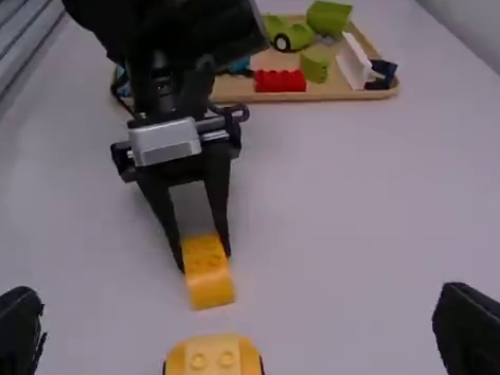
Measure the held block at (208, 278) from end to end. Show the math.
Physical size ≈ 5.5 cm
Edge pixels: (201, 234), (213, 306)
Size in the image = √((213 − 201)² + (306 − 234)²) = 73 px
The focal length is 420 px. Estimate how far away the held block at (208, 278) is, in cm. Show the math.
Depth = focal length × physical size ÷ size in the image = 420 × 5.5 ÷ 73 = 31.6 cm
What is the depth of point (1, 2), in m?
0.689
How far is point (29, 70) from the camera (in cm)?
56.5
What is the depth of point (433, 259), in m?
0.342
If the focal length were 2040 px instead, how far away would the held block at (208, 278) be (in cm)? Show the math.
Depth = focal length × physical size ÷ size in the image = 2040 × 5.5 ÷ 73 = 153.7 cm
